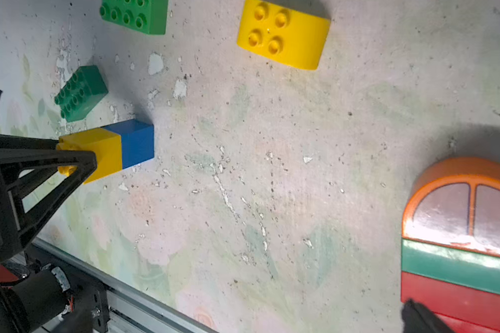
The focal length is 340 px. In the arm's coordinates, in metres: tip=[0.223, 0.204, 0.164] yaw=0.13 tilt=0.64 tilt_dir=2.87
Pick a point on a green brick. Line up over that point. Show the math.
Green brick: at (133, 8)
Going straight down, the gripper lands at: (375, 164)
Gap right in the picture ≈ -0.200 m
Gap up in the picture ≈ 0.098 m
Picture right, in the arm's axes = (cos(yaw), sin(yaw)) = (cos(0.13), sin(0.13)) = (0.992, 0.130)
Picture up, in the arm's axes = (-sin(yaw), cos(yaw)) = (-0.130, 0.992)
Move = gap right * picture right + gap up * picture up = -0.200 * (0.992, 0.130) + 0.098 * (-0.130, 0.992) = (-0.211, 0.071) m
Goal = tip + move = (0.223, 0.204) + (-0.211, 0.071) = (0.012, 0.275) m
Length of the move = sqrt((-0.211)^2 + 0.071^2) = 0.223 m
Lined up before the move (within 0.02 m)? 0.223 >= 0.02, so no
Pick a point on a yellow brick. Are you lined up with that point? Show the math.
Yellow brick: at (282, 35)
Going straight down, the gripper lands at: (375, 164)
Gap right in the picture ≈ -0.059 m
Gap up in the picture ≈ 0.076 m
Picture right, in the arm's axes = (cos(yaw), sin(yaw)) = (cos(0.13), sin(0.13)) = (0.992, 0.130)
Picture up, in the arm's axes = (-sin(yaw), cos(yaw)) = (-0.130, 0.992)
Move = gap right * picture right + gap up * picture up = -0.059 * (0.992, 0.130) + 0.076 * (-0.130, 0.992) = (-0.068, 0.068) m
Goal = tip + move = (0.223, 0.204) + (-0.068, 0.068) = (0.155, 0.272) m
Length of the move = sqrt((-0.068)^2 + 0.068^2) = 0.096 m
Lined up (within 0.02 m)? 0.096 >= 0.02, so no
